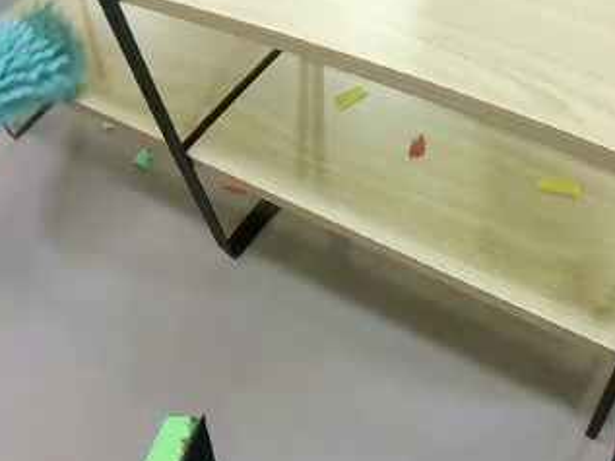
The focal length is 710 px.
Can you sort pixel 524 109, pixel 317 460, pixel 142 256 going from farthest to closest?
pixel 142 256
pixel 317 460
pixel 524 109

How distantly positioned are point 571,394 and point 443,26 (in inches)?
13.04

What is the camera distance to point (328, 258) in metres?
0.64

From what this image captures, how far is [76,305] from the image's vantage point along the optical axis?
66.7 centimetres

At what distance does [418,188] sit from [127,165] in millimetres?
373

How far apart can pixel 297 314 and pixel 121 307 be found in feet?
0.57

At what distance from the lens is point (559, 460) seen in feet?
1.66

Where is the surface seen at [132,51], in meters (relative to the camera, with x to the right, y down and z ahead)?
(-0.121, -0.123, 0.468)

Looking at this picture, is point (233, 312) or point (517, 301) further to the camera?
point (233, 312)

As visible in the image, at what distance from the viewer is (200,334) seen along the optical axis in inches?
24.56

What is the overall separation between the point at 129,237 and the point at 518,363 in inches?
15.56

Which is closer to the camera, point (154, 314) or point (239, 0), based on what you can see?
point (239, 0)

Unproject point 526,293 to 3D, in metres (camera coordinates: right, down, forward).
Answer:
(0.142, 0.041, 0.442)

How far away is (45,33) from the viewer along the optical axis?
0.61 meters

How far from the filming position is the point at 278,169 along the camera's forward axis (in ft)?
1.80

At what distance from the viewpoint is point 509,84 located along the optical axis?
1.047 ft

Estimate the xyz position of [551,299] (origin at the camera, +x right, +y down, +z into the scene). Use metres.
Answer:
(0.157, 0.044, 0.435)

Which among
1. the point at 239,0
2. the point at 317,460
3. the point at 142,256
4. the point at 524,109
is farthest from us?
the point at 142,256

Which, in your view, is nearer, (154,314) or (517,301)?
(517,301)

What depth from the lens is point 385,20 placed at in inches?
14.20

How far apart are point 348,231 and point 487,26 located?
0.20 m

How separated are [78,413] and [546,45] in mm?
493

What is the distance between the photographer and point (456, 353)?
570 mm
